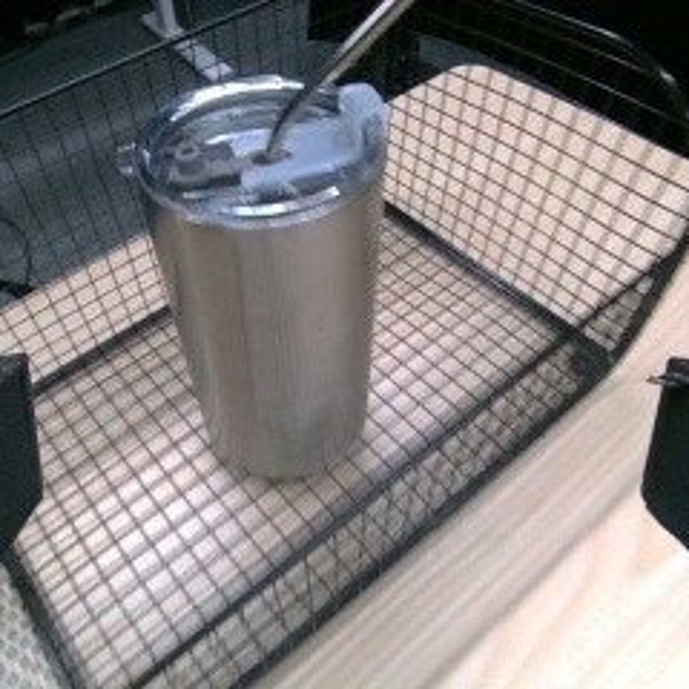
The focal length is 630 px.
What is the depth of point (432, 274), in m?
0.41
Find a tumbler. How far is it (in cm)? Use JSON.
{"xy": [277, 314], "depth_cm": 21.7}
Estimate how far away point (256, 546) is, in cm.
29.9
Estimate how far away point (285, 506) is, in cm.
31.1
